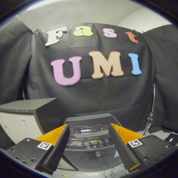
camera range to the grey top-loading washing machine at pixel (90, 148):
27 cm
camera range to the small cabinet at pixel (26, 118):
22 cm
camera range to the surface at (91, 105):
76 cm
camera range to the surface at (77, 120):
53 cm
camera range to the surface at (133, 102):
78 cm
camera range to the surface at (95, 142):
30 cm
